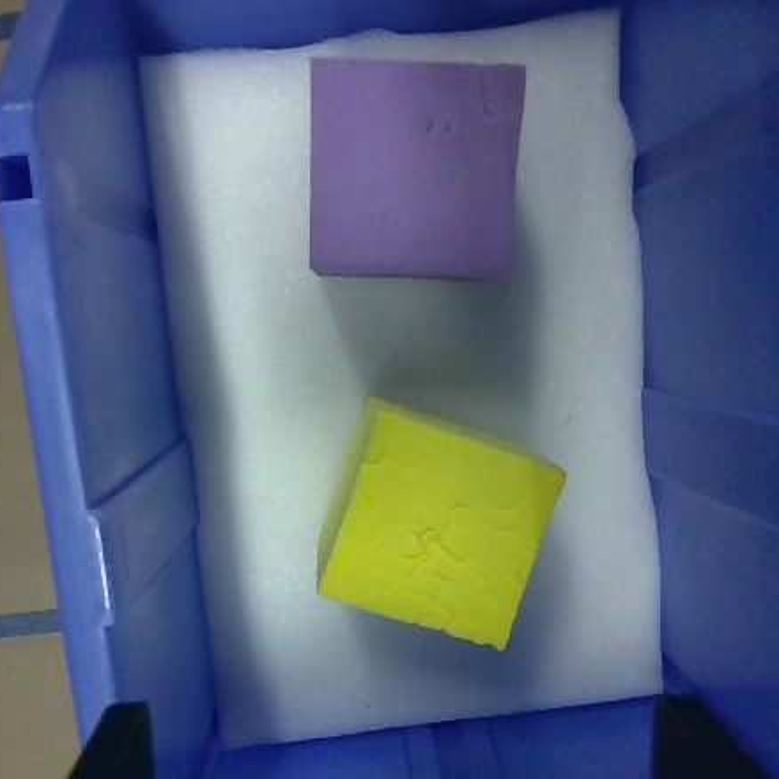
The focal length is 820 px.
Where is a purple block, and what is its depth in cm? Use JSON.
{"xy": [416, 140], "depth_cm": 22.8}
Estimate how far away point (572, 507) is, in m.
0.30
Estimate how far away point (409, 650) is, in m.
0.30
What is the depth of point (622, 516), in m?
0.30
